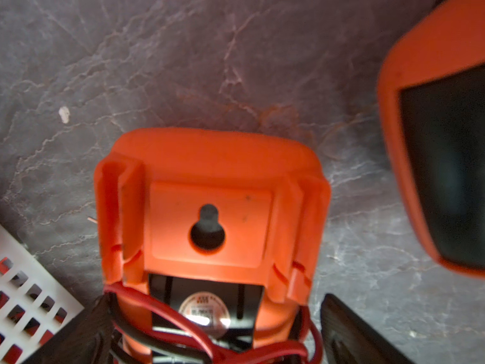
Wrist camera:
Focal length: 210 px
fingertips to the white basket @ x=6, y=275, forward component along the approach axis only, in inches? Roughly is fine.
Something like 1 in.
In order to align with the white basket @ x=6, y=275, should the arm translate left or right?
I'm going with left.
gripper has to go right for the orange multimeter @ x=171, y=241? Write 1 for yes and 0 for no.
0
